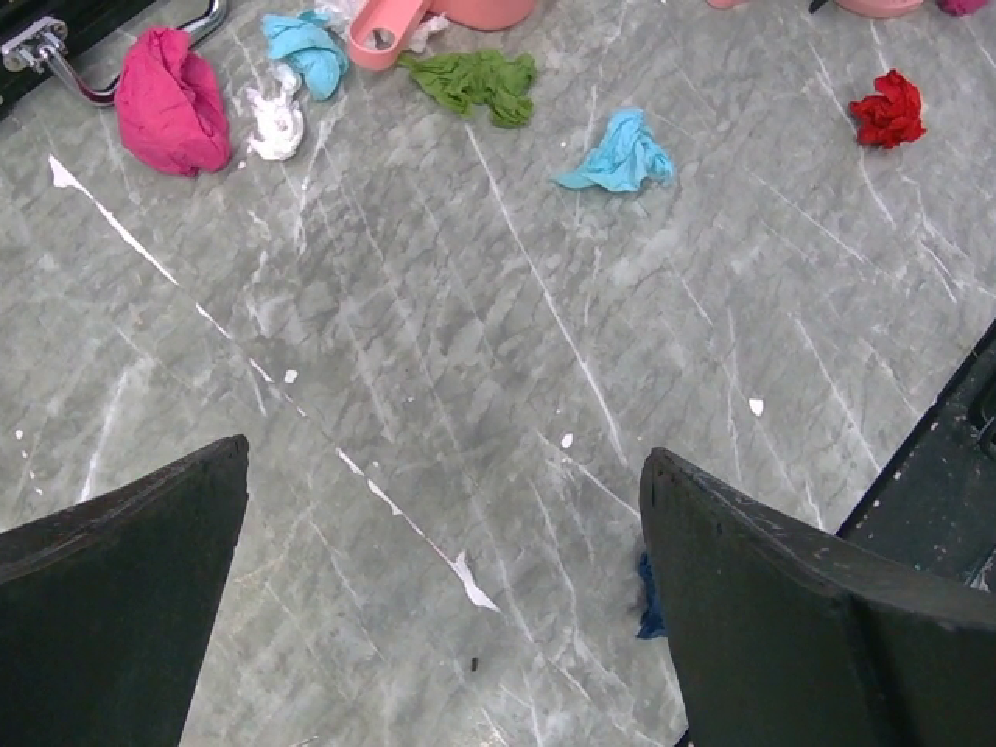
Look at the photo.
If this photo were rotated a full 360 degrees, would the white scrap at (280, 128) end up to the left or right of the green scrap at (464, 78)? Left
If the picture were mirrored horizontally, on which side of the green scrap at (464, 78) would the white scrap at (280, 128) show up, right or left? Right
